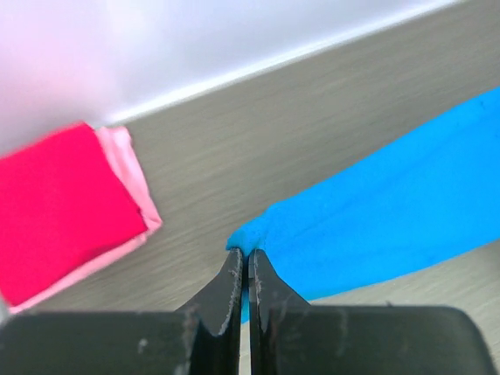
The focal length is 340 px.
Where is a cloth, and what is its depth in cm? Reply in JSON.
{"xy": [65, 205], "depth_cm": 47.6}
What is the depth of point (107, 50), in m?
0.479
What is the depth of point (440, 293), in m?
0.500
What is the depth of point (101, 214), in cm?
47.1
